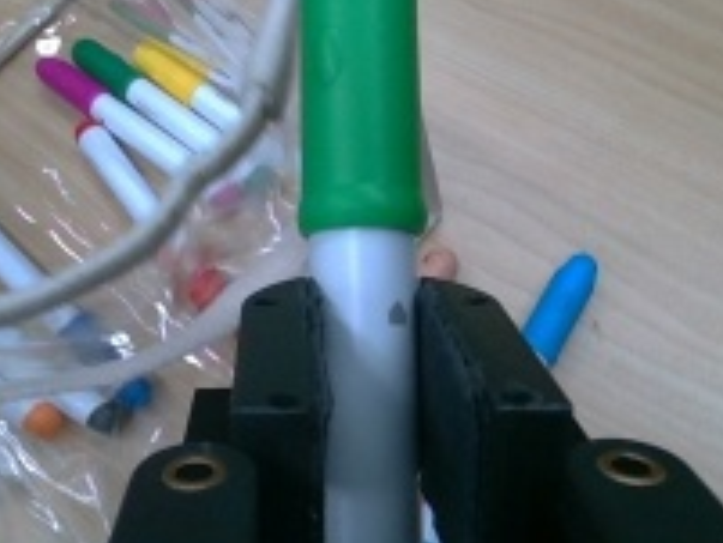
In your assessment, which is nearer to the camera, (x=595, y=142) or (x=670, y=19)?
(x=595, y=142)

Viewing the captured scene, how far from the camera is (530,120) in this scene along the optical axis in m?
0.36

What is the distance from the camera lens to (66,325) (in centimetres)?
32.7

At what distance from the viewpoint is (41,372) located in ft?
1.02

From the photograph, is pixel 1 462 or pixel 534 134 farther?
pixel 534 134

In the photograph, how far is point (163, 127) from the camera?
355mm

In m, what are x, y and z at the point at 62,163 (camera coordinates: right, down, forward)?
(-0.143, -0.052, 0.365)

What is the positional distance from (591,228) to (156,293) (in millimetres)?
185

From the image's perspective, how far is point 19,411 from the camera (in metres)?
0.30

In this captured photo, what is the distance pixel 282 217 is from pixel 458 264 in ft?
0.26

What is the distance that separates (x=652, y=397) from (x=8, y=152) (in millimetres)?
308

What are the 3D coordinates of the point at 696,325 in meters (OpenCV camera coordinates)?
(0.127, 0.021, 0.311)

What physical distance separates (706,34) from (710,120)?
0.156ft

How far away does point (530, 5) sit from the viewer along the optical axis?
384mm

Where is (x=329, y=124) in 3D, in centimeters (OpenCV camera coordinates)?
(-0.4, -1.8, 9.6)

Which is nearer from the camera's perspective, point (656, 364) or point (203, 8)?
point (656, 364)

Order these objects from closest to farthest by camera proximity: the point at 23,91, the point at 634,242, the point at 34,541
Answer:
1. the point at 34,541
2. the point at 634,242
3. the point at 23,91

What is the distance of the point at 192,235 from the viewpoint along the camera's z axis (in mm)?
339

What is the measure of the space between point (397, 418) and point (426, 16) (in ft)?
1.08

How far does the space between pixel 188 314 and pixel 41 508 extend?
0.317ft

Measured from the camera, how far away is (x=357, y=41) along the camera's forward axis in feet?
0.31

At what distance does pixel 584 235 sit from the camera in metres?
0.33

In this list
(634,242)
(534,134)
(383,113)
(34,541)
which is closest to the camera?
(383,113)
